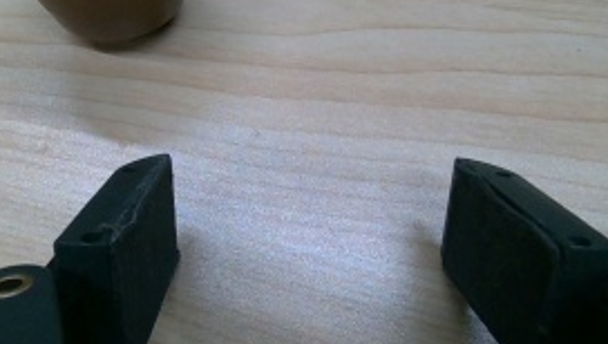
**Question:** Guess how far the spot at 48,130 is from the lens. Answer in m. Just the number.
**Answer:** 0.119

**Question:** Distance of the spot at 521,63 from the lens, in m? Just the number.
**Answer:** 0.140

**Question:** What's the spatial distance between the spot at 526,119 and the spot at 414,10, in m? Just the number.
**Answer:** 0.046

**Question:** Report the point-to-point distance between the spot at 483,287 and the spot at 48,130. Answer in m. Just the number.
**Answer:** 0.106

